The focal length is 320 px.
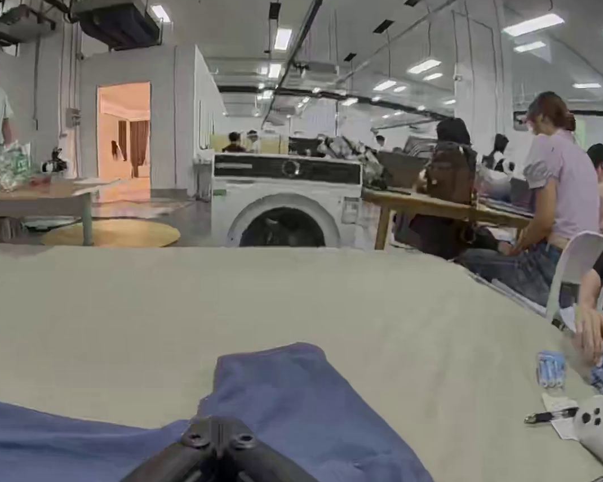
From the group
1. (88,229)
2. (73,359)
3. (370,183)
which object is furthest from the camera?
(370,183)

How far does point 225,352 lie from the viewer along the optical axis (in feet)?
1.295

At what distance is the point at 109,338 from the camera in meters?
0.378

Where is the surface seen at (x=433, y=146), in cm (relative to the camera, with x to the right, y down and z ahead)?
(90.8, -63.4, 204.0)

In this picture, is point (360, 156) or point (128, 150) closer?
point (360, 156)

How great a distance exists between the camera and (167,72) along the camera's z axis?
5.248 m

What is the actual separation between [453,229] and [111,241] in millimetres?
1821

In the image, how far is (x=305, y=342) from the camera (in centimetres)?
44.9

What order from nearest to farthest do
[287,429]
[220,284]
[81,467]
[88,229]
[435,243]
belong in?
[81,467] → [287,429] → [220,284] → [88,229] → [435,243]

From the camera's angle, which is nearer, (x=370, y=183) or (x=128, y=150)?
(x=370, y=183)

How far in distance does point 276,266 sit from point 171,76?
5983mm

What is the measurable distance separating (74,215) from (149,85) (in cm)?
542.1

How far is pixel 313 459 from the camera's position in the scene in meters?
0.242

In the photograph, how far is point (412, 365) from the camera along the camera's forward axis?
42.1 centimetres

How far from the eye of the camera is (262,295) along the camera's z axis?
60.0 centimetres

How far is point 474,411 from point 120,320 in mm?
522

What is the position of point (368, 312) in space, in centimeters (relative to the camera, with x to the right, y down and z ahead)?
(12.6, 12.6, 57.8)

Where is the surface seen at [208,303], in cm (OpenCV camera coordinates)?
(-16.3, 11.0, 54.1)

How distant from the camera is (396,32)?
7.014 meters

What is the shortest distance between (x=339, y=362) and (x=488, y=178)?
1.385 m

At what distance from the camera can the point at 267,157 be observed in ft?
3.909

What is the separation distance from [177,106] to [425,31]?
5752mm

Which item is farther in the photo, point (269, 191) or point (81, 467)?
point (269, 191)
